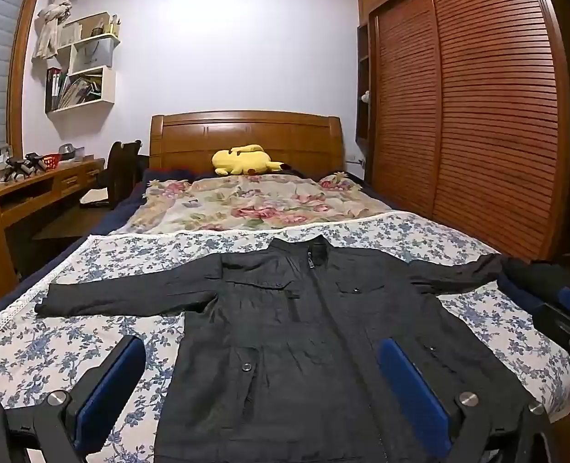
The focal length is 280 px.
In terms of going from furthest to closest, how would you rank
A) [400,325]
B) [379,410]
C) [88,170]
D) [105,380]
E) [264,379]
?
[88,170]
[400,325]
[264,379]
[379,410]
[105,380]

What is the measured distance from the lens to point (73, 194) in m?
1.392

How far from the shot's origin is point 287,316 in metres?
0.474

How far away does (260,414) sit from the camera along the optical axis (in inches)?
10.29

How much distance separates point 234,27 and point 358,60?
38.86 inches

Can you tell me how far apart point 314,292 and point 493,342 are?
391mm

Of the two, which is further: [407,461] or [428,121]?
[428,121]

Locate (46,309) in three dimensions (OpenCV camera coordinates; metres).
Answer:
(-0.480, 0.145, 0.406)

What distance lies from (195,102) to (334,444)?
2.117m

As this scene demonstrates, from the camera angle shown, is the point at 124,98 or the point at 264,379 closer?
the point at 264,379

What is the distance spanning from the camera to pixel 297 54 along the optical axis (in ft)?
6.146

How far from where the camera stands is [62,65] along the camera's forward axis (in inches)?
52.70

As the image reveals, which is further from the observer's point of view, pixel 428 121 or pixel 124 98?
pixel 124 98

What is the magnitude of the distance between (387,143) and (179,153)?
4.496ft

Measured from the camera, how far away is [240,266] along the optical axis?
24.46 inches

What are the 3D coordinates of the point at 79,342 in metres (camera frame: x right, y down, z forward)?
(-0.343, 0.179, 0.355)

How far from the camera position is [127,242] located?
793 millimetres

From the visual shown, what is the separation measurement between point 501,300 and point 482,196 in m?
0.552

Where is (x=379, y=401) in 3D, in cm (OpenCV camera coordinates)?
(12.0, 20.1, 28.6)

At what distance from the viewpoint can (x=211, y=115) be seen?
1.866 meters

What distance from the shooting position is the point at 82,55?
1342 mm

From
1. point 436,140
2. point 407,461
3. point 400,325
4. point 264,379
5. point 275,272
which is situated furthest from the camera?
point 436,140

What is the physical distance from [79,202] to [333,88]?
1.995m
